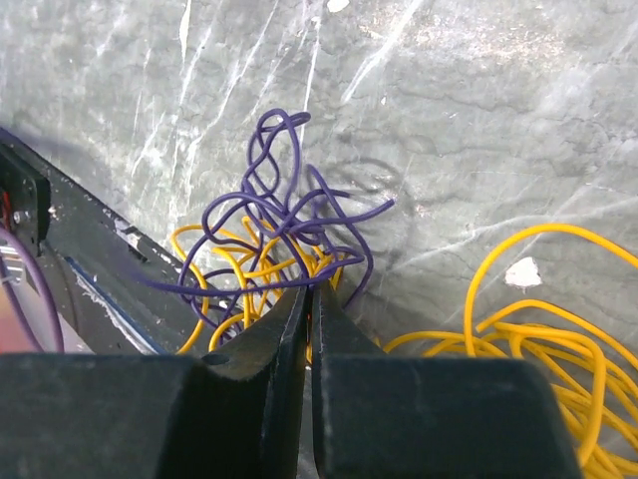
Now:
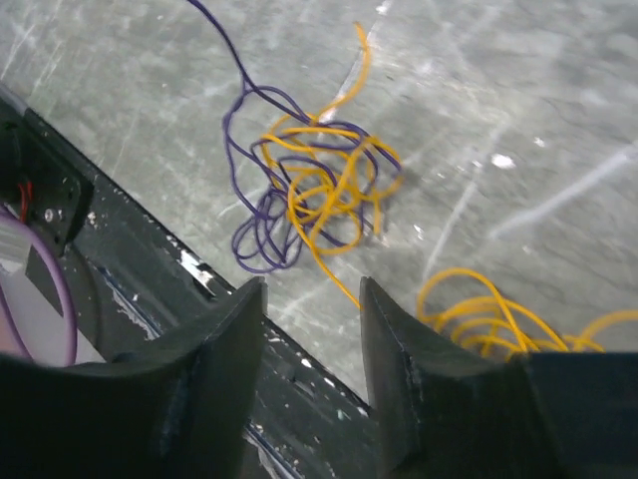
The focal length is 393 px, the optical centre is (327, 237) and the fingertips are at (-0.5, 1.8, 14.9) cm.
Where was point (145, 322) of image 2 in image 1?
[103, 300]
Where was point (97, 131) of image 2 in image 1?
[41, 128]
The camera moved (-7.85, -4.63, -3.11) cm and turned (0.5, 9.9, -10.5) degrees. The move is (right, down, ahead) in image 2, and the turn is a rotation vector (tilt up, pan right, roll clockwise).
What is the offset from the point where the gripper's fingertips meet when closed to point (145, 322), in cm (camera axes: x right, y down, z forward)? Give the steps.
Match in image 1: (103, 300)
Lens distortion: small
Corrected for the turn = (103, 300) rotated by (-0.5, -9.9, 10.5) degrees = (-8, 258)
Disparity in x = -8 − 145 = -153 px
Pixels from centre = -8 − 327 = -335 px
Depth = (focal length × move right − pixels from centre × move ahead) ÷ disparity = (393 × (-7.85) − (-335) × (-3.11)) ÷ (-153) = (-3085.05 − 1041.85) ÷ (-153) = -4126.9 ÷ (-153) = 27.0 cm
Right of the camera = (x − centre x) × depth ÷ focal length = (145 − 327) × 27.0 ÷ 393 = -12.5 cm
Down from the camera = (y − centre y) × depth ÷ focal length = (322 − 237) × 27.0 ÷ 393 = 5.8 cm
From the fingertips = (right, down, depth) − fingertips = (-12.5, 5.8, 27.0) − (-0.5, 1.8, 14.9) = (-12.0, 4.0, 12.1) cm
Would closing now pinch that exact spot? no
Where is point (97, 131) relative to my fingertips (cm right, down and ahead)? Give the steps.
Match in image 1: (41, 128)
Lens distortion: small
Corrected for the turn = (41, 128) rotated by (-0.5, -9.9, 10.5) degrees = (-47, 50)
Disparity in x = -47 − 97 = -144 px
Pixels from centre = -47 − 327 = -374 px
Depth = (focal length × move right − pixels from centre × move ahead) ÷ disparity = (393 × (-7.85) − (-374) × (-3.11)) ÷ (-144) = (-3085.05 − 1163.14) ÷ (-144) = -4248.19 ÷ (-144) = 29.5 cm
Right of the camera ≈ -17.5 cm
Down from the camera ≈ -8.1 cm
From the fingertips = (right, down, depth) − fingertips = (-17.5, -8.1, 29.5) − (-0.5, 1.8, 14.9) = (-17.0, -9.9, 14.6) cm
Would closing now pinch that exact spot? no
